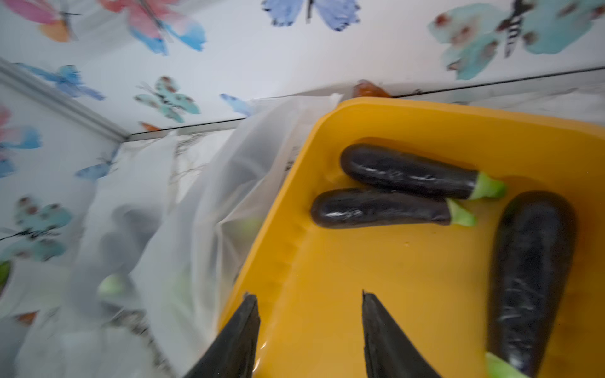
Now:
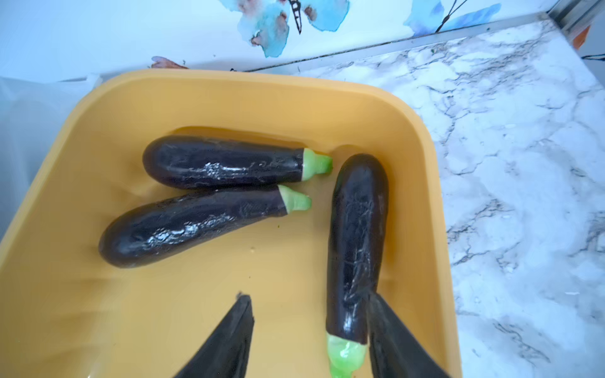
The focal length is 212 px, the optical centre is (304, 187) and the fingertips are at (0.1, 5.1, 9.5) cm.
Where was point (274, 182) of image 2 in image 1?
[441, 194]
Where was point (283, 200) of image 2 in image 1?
[449, 212]
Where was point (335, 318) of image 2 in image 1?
[498, 342]
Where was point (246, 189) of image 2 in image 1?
[418, 195]
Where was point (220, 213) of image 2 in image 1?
[396, 208]
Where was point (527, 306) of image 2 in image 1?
out of view
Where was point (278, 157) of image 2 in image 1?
[452, 175]
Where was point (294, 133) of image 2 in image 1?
[470, 155]
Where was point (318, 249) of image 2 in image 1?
[477, 265]
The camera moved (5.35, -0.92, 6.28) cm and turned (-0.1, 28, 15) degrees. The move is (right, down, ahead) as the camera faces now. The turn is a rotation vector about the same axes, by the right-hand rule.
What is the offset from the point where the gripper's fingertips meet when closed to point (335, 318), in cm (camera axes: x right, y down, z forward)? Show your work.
Match in image 1: (498, 342)
Lens distortion: small
Corrected for the turn = (498, 342) rotated by (0.1, -28, -15) degrees = (381, 271)
Disparity in y = 271 - 318 = -47 px
Pixels from centre = 271 - 187 = 84 px
Depth = (focal length · move down - pixels from centre · move ahead) / disparity = (212 · (-0.92) - 84 · 6.28) / (-47) = (-195.04 - 527.52) / (-47) = -722.56 / (-47) = 15.4 cm
Right of the camera ≈ 2.3 cm
Down from the camera ≈ 8.9 cm
From the fingertips = (right, down, depth) - fingertips = (2.3, 8.9, 15.4) - (0.1, 5.1, 9.5) = (2.2, 3.8, 5.9) cm
Would the fingertips close on that exact spot? no
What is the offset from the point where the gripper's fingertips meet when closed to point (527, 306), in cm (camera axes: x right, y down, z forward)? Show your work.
Match in image 1: out of view, so can't triangulate
Depth by eye ≈ 16.9 cm
Right of the camera ≈ 17.9 cm
Down from the camera ≈ 8.9 cm
From the fingertips = (right, down, depth) - fingertips = (17.9, 8.9, 16.9) - (0.1, 5.1, 9.5) = (17.8, 3.8, 7.4) cm
Would the fingertips close on that exact spot? no
